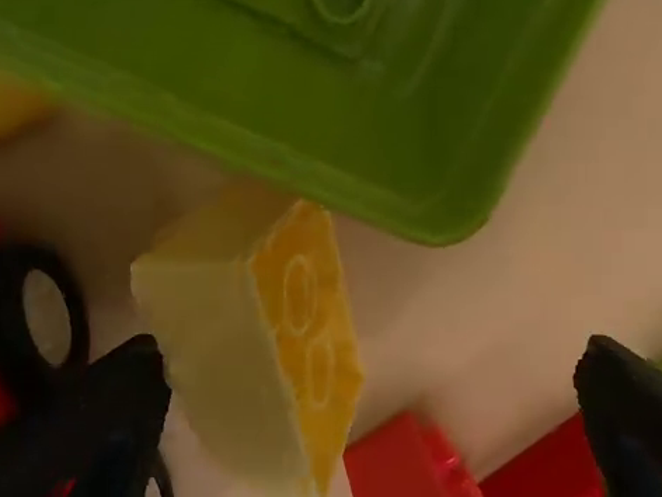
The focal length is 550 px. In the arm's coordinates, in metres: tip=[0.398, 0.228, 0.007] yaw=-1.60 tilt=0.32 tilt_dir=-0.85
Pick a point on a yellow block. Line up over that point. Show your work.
Yellow block: at (314, 316)
Where the gripper would land: (365, 357)
Error right in the image ~ -0.009 m
Error up in the image ~ 0.013 m
Image right, in the arm's axes = (cos(yaw), sin(yaw)) = (cos(-1.60), sin(-1.60)) = (-0.029, -1.000)
Image up, in the arm's axes = (-sin(yaw), cos(yaw)) = (1.000, -0.029)
Move = error right * image right + error up * image up = -0.009 * (-0.029, -1.000) + 0.013 * (1.000, -0.029) = (0.013, 0.009) m
New position = tip + move = (0.398, 0.228) + (0.013, 0.009) = (0.411, 0.237) m
Length of the move = sqrt(0.013**2 + 0.009**2) = 0.016 m
Lined up to begin with (within 0.02 m)? 0.016 < 0.02, so yes
